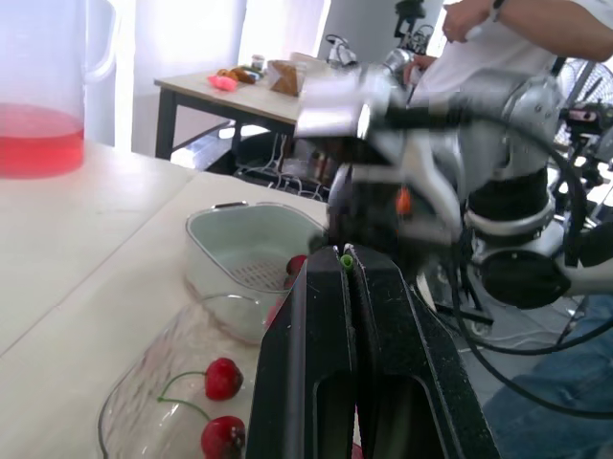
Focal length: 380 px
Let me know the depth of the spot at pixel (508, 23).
0.845 m
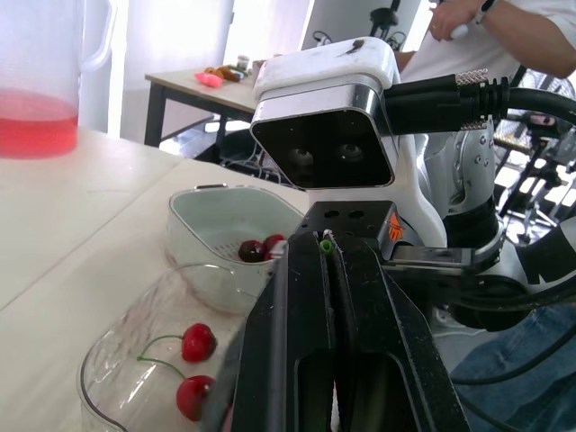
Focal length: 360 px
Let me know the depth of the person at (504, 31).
0.895 m
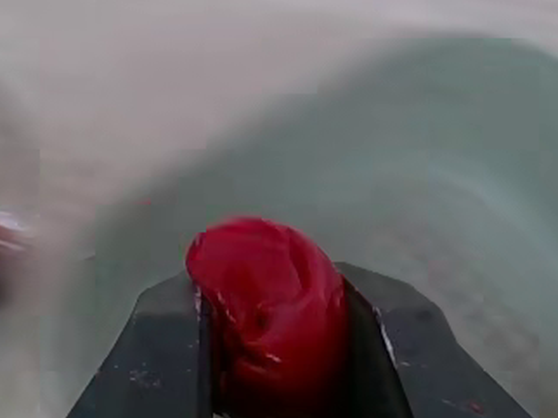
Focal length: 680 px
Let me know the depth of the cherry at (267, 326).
0.079 m
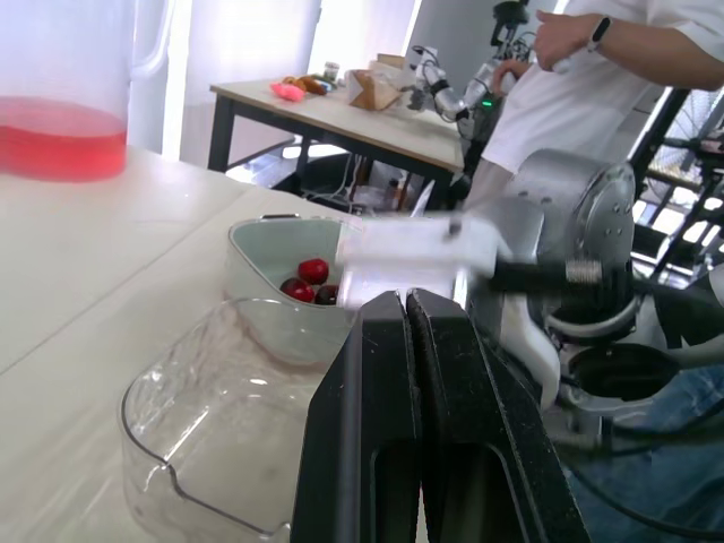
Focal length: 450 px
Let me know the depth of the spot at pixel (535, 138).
0.979 m
